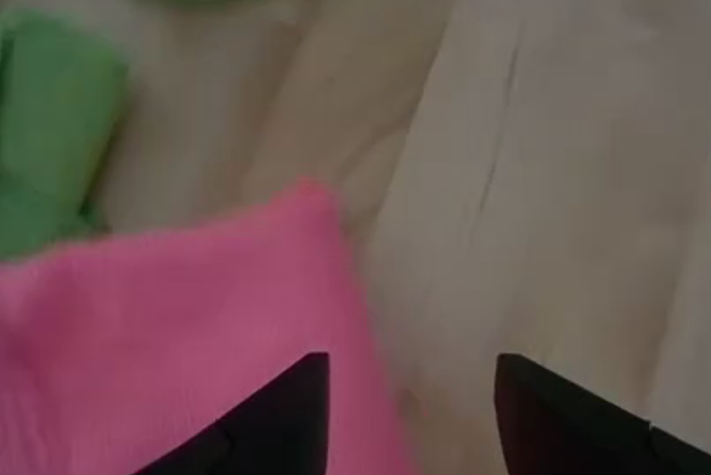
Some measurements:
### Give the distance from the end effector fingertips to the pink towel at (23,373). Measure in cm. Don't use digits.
Eleven centimetres.

